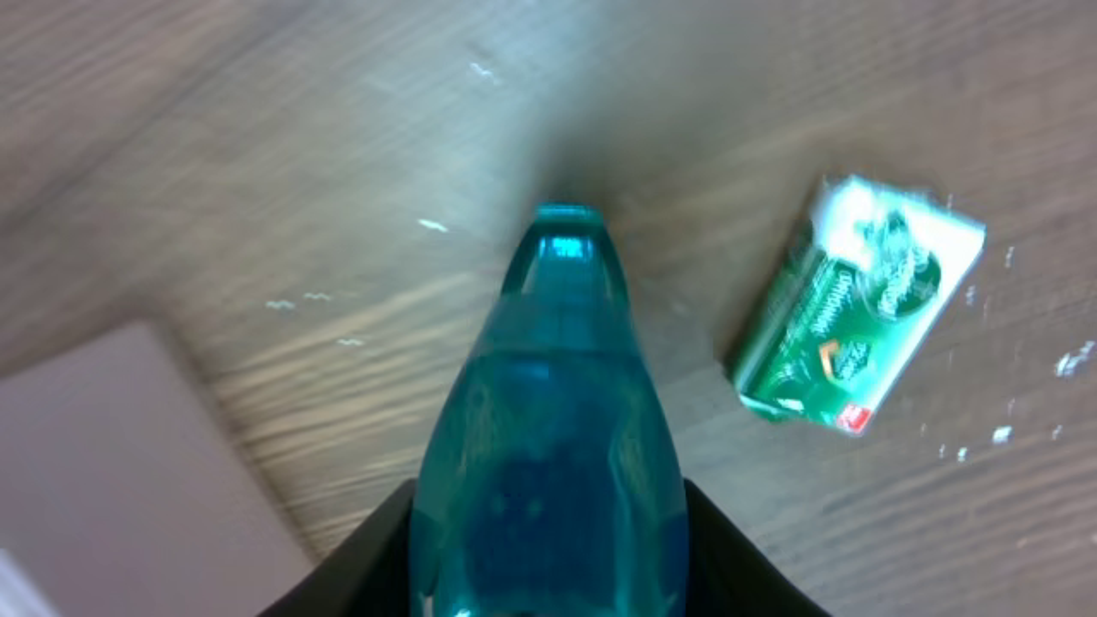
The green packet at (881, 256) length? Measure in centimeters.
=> about 9.2 centimeters
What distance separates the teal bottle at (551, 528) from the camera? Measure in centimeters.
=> about 6.1 centimeters
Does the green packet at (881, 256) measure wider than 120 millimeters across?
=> no
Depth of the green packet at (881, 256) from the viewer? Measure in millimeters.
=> about 192 millimeters
